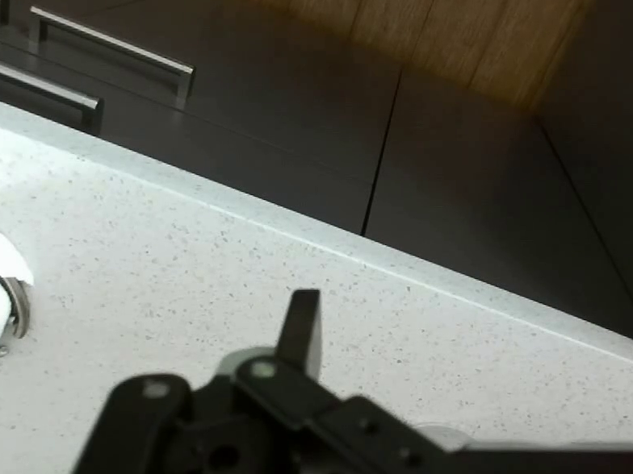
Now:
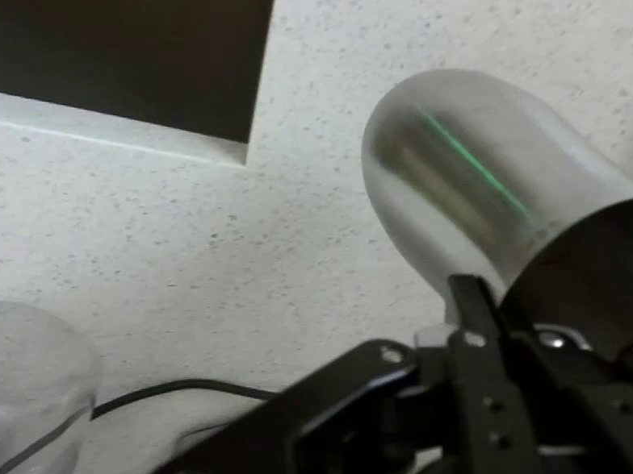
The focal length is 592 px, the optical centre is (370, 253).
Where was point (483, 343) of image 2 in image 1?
on the gripper
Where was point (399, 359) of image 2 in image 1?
on the gripper
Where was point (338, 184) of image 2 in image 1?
out of view
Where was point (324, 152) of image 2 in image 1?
out of view
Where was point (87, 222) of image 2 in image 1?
[537, 395]
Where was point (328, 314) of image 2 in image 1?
out of view
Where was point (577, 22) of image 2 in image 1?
out of view
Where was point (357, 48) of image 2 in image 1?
out of view
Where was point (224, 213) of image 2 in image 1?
out of view
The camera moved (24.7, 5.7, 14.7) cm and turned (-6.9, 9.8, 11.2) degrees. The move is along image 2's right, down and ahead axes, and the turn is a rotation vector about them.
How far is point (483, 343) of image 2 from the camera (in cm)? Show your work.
Match in image 1: it moves with the camera, so can't triangulate
Depth by eye ≈ 12.7 cm
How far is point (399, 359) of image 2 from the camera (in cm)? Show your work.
Match in image 1: it moves with the camera, so can't triangulate
Depth by eye ≈ 11.8 cm
